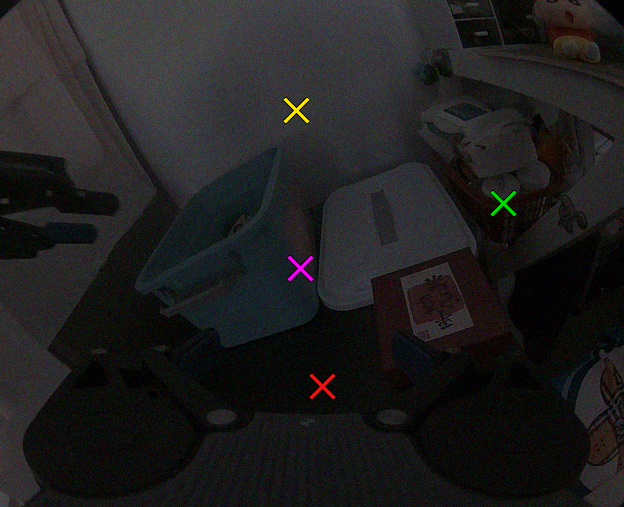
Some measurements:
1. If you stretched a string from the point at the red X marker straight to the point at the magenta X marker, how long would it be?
~12.5 cm
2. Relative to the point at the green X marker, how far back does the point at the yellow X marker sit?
~21.0 cm
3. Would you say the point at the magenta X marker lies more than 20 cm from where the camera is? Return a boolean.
True
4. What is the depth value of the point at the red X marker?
~26.3 cm
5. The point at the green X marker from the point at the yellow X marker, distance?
~38.2 cm
